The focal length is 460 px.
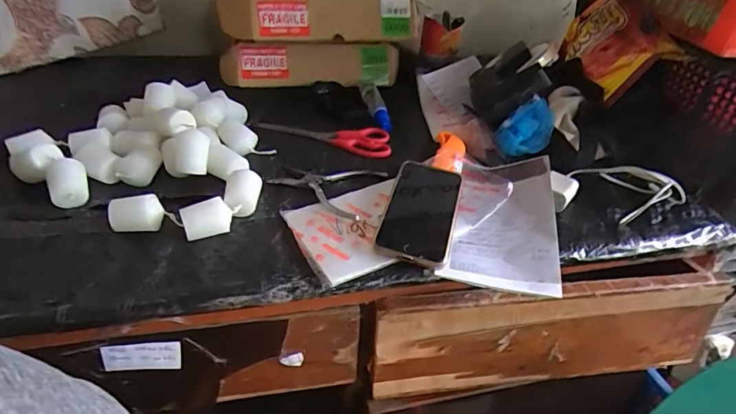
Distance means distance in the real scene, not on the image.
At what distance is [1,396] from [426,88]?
680 millimetres

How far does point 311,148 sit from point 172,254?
0.24 metres

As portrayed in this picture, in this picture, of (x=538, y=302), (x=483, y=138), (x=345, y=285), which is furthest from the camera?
(x=483, y=138)

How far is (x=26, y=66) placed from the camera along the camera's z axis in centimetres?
73.8

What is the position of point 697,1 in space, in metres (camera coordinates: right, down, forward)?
(0.448, -0.280, 0.625)

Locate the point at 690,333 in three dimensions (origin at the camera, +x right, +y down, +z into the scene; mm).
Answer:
(389, 153, 555)

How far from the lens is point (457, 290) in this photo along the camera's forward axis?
49.0cm

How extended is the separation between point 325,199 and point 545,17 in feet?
2.87

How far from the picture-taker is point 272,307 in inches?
17.29

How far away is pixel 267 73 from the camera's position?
0.74 meters

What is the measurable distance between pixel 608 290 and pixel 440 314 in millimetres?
189

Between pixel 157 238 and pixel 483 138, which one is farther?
pixel 483 138

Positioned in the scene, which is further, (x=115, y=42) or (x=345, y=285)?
(x=115, y=42)

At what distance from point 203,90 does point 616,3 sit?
0.65m

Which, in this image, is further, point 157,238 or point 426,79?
point 426,79

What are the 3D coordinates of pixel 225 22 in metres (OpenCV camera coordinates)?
(-0.210, -0.273, 0.678)

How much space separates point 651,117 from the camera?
71.4cm

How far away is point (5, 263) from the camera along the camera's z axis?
42.3cm

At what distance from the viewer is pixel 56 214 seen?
0.49 meters

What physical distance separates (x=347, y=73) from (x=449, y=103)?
18.1cm

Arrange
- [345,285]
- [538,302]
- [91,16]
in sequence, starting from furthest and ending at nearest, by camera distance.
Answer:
1. [91,16]
2. [538,302]
3. [345,285]

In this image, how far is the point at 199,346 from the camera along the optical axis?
44.9 cm

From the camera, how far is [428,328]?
19.08 inches
